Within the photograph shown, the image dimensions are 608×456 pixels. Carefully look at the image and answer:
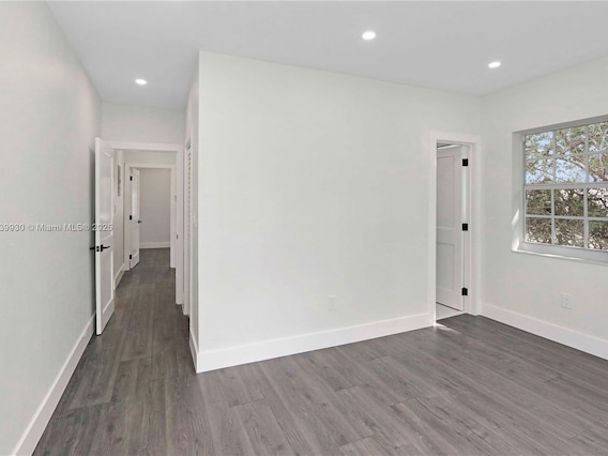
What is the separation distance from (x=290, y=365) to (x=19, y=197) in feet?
7.07

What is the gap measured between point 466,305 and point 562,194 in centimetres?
162

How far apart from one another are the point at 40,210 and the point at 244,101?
5.37 feet

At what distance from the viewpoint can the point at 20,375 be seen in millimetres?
1878

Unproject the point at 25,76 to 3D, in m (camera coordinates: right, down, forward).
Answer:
(-1.48, -0.80, 1.99)

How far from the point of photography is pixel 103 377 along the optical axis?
2.84 m

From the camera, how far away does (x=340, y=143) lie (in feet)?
11.2

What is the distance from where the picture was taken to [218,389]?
103 inches

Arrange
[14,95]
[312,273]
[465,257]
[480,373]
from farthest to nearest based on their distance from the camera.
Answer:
[465,257] > [312,273] > [480,373] > [14,95]

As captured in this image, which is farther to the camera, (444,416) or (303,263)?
(303,263)

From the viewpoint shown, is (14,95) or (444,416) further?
(444,416)

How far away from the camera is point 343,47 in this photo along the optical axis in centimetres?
283

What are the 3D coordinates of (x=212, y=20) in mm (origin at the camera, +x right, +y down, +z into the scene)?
(-603, -1371, 2434)

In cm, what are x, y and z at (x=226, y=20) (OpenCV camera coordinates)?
(-51, -137, 243)

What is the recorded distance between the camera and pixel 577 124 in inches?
130

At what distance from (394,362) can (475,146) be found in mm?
2666

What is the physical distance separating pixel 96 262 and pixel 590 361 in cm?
457

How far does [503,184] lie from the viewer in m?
3.90

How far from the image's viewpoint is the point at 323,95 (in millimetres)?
3322

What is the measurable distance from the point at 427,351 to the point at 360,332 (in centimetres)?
64

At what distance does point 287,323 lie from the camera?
10.6 ft

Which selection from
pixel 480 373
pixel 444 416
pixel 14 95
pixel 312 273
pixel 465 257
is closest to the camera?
pixel 14 95
